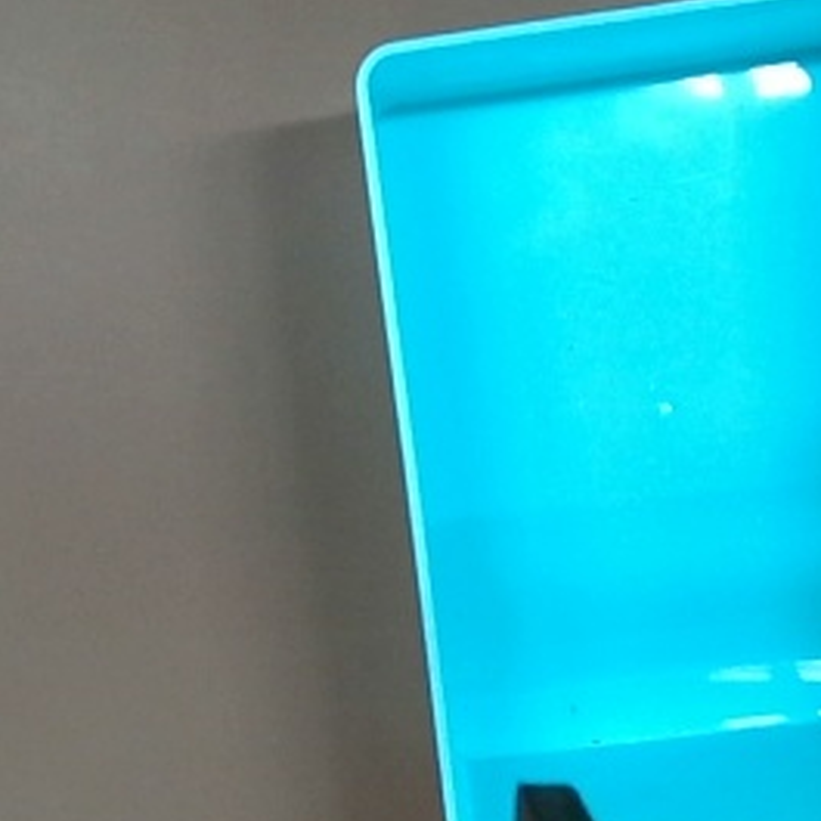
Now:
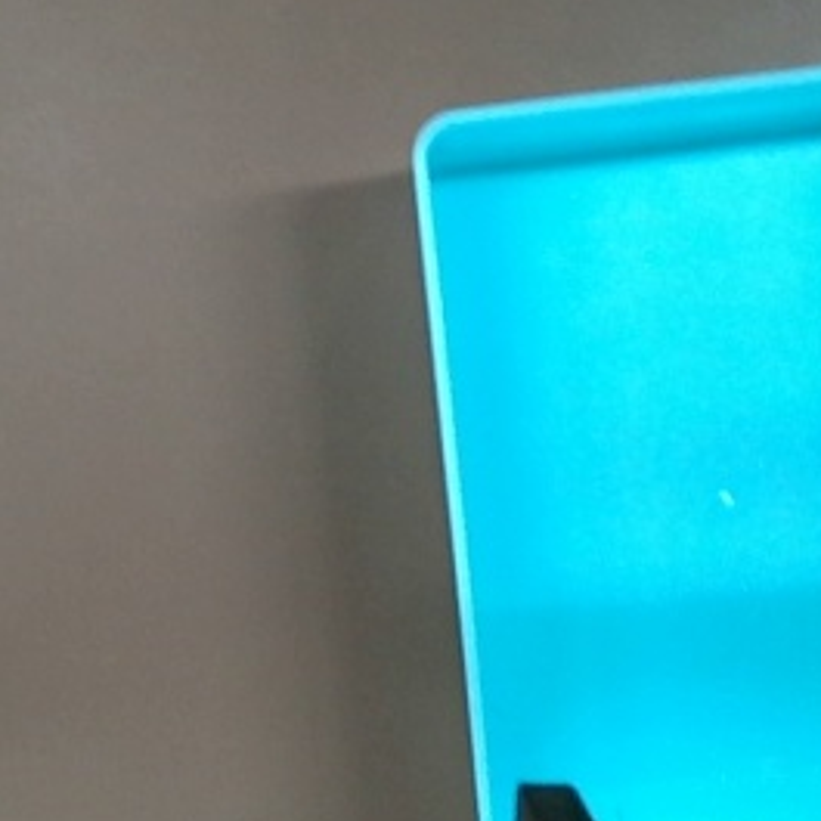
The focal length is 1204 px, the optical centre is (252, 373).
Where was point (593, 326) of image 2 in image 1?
[536, 252]
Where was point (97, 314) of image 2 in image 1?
[73, 251]
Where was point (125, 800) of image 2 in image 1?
[109, 710]
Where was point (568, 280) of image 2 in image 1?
[511, 209]
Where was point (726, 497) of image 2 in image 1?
[664, 409]
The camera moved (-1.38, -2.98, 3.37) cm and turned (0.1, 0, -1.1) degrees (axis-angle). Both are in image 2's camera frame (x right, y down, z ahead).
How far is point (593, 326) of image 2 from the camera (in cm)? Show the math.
Match in image 1: (536, 252)
Lens distortion: small
With the camera's turn undone = (536, 252) rotated by (-0.1, 0, 1.1) degrees = (538, 260)
Shift in y = 260 - 326 = -66 px
Pixels from centre = 260 - 373 = -113 px
Depth = (focal length · move down - pixels from centre · move ahead) / shift = (1204 · (-2.98) - (-113) · 3.37) / (-66) = (-3587.92 - (-380.81)) / (-66) = -3207.11 / (-66) = 48.6 cm
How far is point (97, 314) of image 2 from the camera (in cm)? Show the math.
Match in image 1: (73, 251)
Lens distortion: small
With the camera's turn undone = (73, 251) rotated by (-0.1, 0, 1.1) degrees = (75, 250)
Shift in y = 250 - 314 = -64 px
Pixels from centre = 250 - 373 = -123 px
Depth = (focal length · move down - pixels from centre · move ahead) / shift = (1204 · (-2.98) - (-123) · 3.37) / (-64) = (-3587.92 - (-414.51)) / (-64) = -3173.41 / (-64) = 49.6 cm
